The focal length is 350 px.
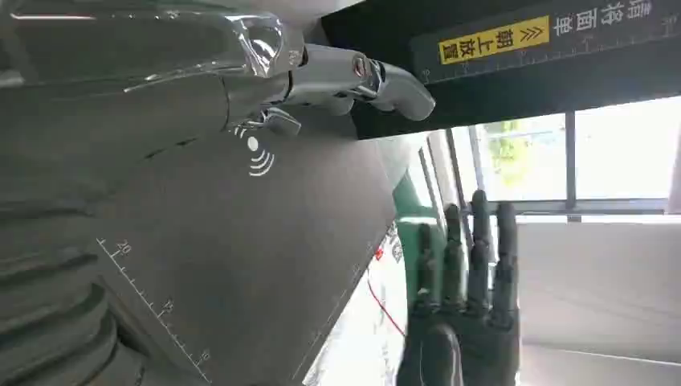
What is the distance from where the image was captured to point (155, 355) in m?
0.210
